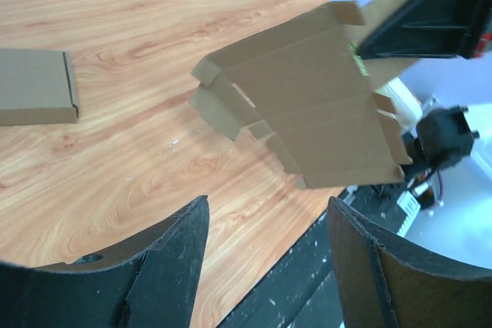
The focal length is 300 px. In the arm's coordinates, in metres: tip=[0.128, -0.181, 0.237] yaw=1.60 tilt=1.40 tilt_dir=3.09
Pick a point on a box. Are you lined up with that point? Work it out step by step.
Box: pixel (24, 78)
Going straight down, the gripper lands at: (182, 269)
Error right in the image ≈ -0.204 m
Error up in the image ≈ 0.182 m
Image right, in the arm's axes = (cos(yaw), sin(yaw)) = (cos(1.60), sin(1.60)) = (-0.029, 1.000)
Image up, in the arm's axes = (-sin(yaw), cos(yaw)) = (-1.000, -0.029)
Move = error right * image right + error up * image up = -0.204 * (-0.029, 1.000) + 0.182 * (-1.000, -0.029) = (-0.176, -0.209) m
New position = tip + move = (0.128, -0.181) + (-0.176, -0.209) = (-0.048, -0.390) m
Length of the move = sqrt((-0.176)^2 + (-0.209)^2) = 0.273 m
Lined up (within 0.02 m)? 0.273 >= 0.02, so no
